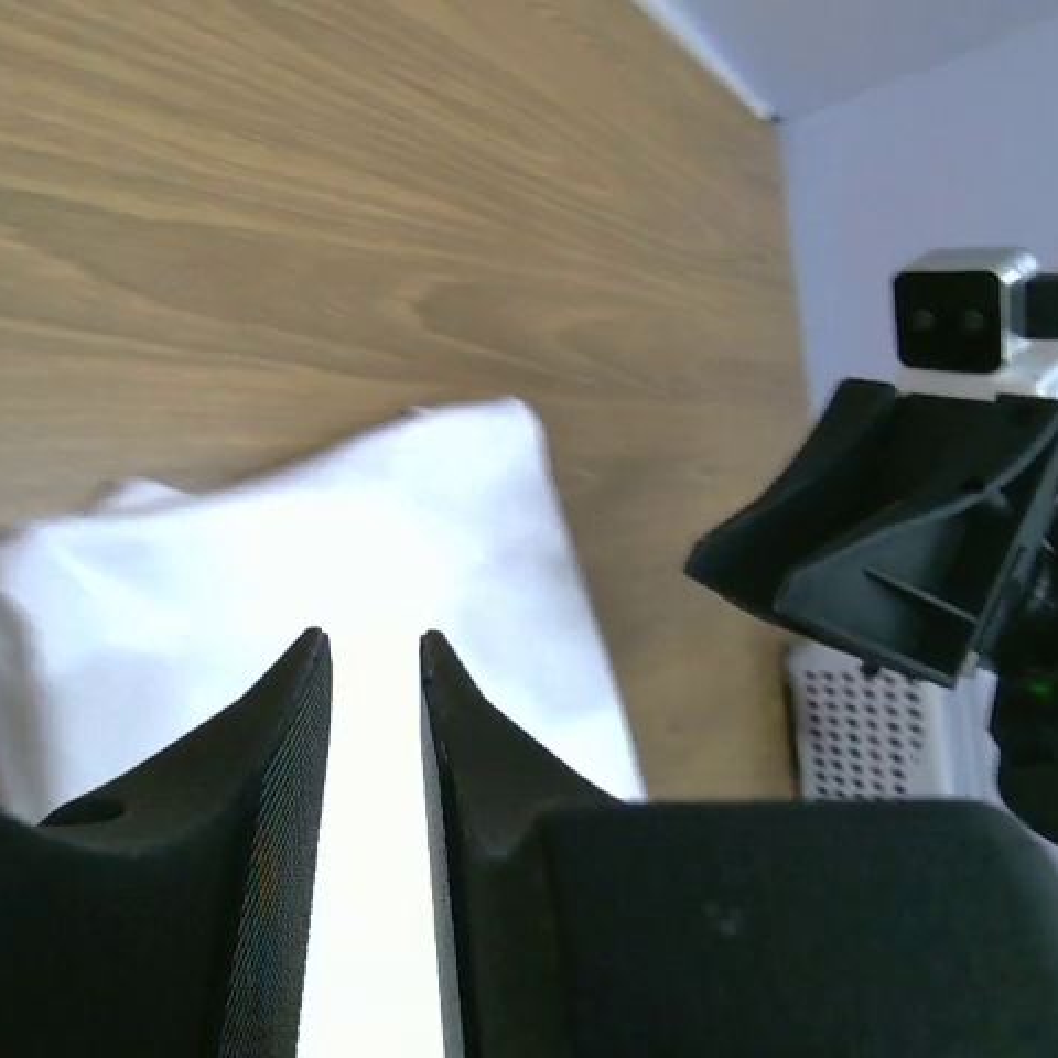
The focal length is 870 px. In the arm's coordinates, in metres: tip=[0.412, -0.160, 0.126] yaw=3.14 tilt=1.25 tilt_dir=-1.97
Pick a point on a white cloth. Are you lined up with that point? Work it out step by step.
White cloth: at (124, 618)
Where the gripper would land if lowered straight down: (86, 666)
Error right in the image ≈ 0.010 m
Error up in the image ≈ 0.012 m
Image right, in the arm's axes = (cos(yaw), sin(yaw)) = (cos(3.14), sin(3.14)) = (-1.000, 0.002)
Image up, in the arm's axes = (-sin(yaw), cos(yaw)) = (-0.002, -1.000)
Move = error right × image right + error up × image up = 0.010 × (-1.000, 0.002) + 0.012 × (-0.002, -1.000) = (-0.010, -0.012) m
New position = tip + move = (0.412, -0.160) + (-0.010, -0.012) = (0.402, -0.172) m
Length of the move = √((-0.010)² + (-0.012)²) = 0.016 m
Lined up (within 0.02 m)? 0.016 < 0.02, so yes
